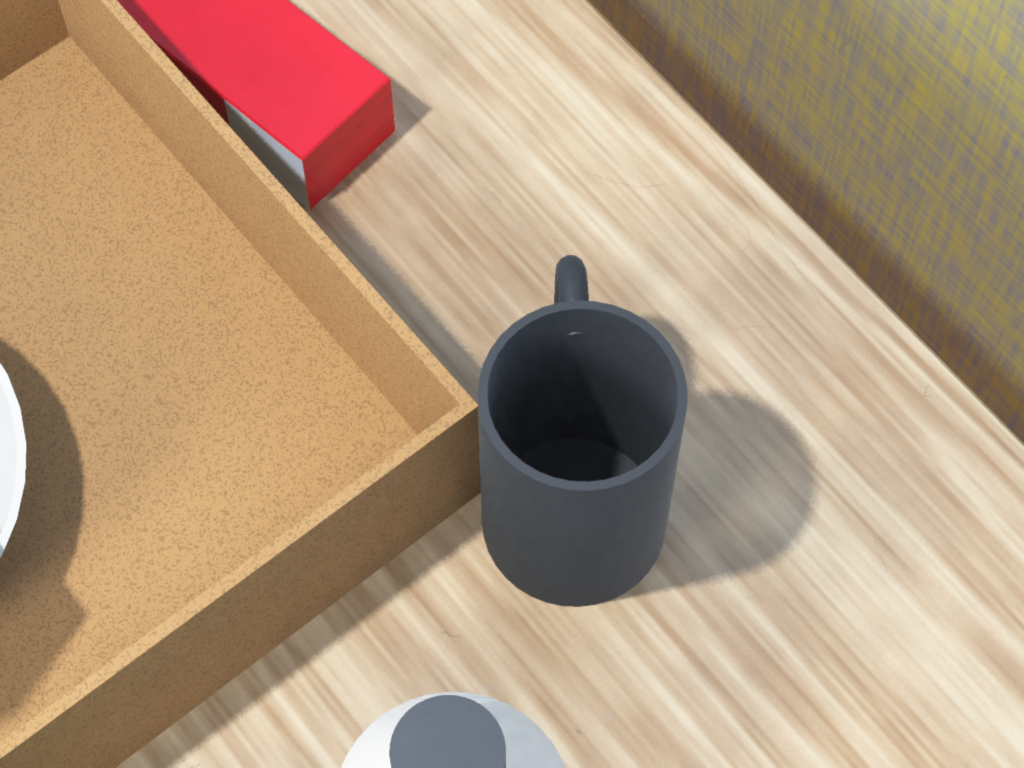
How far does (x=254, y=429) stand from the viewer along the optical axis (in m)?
0.807

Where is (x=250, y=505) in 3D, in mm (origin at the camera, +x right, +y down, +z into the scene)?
(-94, 44, 794)

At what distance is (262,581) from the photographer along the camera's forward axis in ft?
2.357

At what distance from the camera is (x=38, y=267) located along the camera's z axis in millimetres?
836

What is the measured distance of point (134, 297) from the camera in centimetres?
83.0

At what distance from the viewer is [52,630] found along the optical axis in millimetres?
774

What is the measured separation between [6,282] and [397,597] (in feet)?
0.639

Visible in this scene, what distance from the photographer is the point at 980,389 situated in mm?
1173

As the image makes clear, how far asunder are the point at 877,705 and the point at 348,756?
22.4cm

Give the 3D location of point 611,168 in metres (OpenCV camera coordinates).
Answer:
(0.039, -0.084, 0.858)

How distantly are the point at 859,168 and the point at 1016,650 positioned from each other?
0.417m

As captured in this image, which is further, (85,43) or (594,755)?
(85,43)

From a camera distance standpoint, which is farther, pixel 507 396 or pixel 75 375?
pixel 75 375

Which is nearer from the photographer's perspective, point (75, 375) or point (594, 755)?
point (594, 755)

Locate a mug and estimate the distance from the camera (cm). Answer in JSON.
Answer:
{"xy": [582, 425], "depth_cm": 79.3}

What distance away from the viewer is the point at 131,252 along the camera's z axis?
33.00 inches

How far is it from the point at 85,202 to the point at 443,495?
191 mm

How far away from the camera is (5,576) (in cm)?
78.2
